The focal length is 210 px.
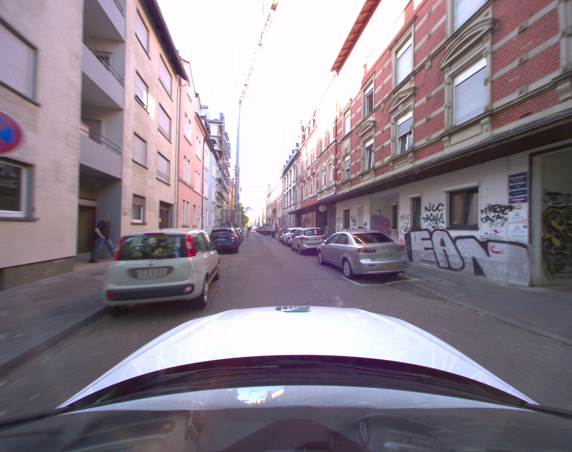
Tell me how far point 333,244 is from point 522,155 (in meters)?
5.61

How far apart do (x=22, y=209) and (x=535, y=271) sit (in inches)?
493

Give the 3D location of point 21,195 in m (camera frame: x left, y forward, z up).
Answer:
(7.49, 5.96, 0.81)

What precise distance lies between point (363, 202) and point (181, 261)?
11.6 m

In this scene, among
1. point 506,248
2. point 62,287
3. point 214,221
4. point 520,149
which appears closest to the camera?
point 62,287

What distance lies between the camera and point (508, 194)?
5824mm

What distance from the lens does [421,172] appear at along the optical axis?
7641 mm

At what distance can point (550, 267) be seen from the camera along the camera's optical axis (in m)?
5.58

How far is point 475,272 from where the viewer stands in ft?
21.7

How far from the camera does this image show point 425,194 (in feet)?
28.1

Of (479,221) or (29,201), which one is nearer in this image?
(29,201)

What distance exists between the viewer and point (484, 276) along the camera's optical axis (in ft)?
20.9

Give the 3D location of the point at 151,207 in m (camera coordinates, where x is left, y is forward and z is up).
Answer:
(7.37, 11.39, 0.92)

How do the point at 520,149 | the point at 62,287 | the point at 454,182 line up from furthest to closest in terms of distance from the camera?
the point at 454,182 > the point at 520,149 > the point at 62,287

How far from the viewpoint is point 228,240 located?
12.4m

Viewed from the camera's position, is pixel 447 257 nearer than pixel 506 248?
No

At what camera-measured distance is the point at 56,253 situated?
5.78 m

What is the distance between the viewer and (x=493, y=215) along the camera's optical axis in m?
6.13

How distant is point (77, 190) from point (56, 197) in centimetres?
81

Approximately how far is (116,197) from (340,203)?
531 inches

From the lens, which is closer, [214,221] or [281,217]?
[214,221]

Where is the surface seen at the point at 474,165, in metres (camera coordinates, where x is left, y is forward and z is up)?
(-5.79, 6.71, 1.84)

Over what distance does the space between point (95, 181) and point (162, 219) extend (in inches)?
213
